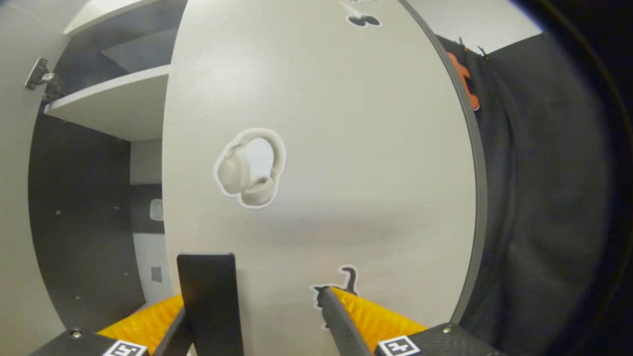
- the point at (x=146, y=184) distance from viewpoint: 37.6 cm
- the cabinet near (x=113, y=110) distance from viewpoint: 22.2 cm
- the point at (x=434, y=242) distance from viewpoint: 17.4 cm
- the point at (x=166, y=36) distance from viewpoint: 26.4 cm
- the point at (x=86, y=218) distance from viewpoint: 23.0 cm
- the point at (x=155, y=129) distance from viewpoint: 33.9 cm
